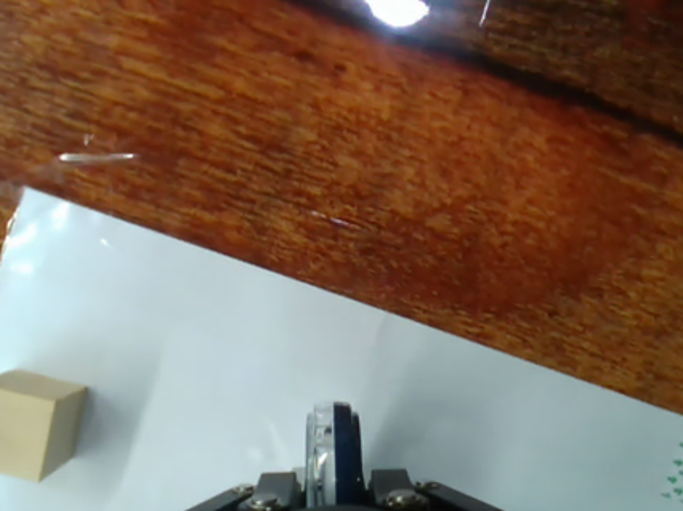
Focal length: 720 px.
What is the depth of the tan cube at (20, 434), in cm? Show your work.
Physical size ≈ 3.8 cm
Endpoints: (11, 475), (34, 374)
Size in the image = sqrt((34 - 11)^2 + (475 - 374)^2) = 104 px
Depth = focal length * physical size / size in the image = 720 * 3.8 / 104 = 26.3 cm
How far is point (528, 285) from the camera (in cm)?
28.1
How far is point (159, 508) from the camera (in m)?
0.29
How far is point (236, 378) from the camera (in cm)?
28.5
